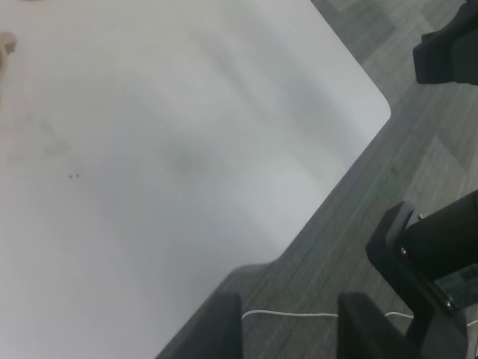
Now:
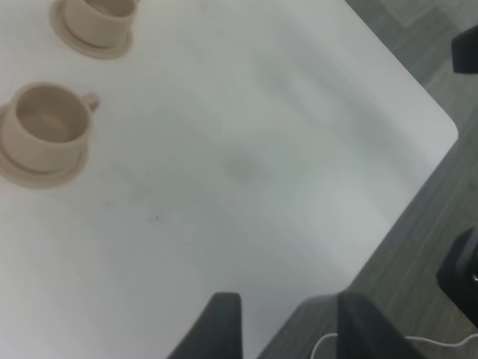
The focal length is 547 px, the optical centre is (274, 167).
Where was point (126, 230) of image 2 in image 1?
[42, 187]
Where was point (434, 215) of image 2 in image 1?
[358, 198]
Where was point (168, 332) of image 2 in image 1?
[87, 298]
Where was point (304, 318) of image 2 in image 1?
[234, 287]
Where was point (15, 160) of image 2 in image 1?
out of view
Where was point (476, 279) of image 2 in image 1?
[404, 252]
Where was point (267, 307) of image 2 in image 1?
[196, 275]
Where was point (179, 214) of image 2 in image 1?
[103, 174]
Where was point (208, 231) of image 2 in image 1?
[135, 193]
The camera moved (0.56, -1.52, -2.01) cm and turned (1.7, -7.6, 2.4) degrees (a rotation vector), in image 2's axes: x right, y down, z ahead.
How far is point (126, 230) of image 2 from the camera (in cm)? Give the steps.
Same point in image 1: (42, 187)
Lens distortion: small
Without the rotation = (42, 187) rotated by (-1.7, 7.6, -2.4) degrees = (124, 210)
Disparity in y = 210 - 230 = -20 px
Pixels from centre = 210 - 167 = 43 px
Depth = (focal length * move down - pixels from centre * move ahead) / disparity = (547 * (-1.52) - 43 * (-2.01)) / (-20) = (-831.44 - (-86.43)) / (-20) = -745.01 / (-20) = 37.3 cm
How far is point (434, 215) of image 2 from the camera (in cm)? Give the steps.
Same point in image 1: (358, 198)
Lens distortion: small
Without the rotation = (358, 198) rotated by (-1.7, 7.6, -2.4) degrees = (436, 210)
Disparity in y = 210 - 215 = -5 px, too small to triangulate
Depth by eye ~ 157.1 cm
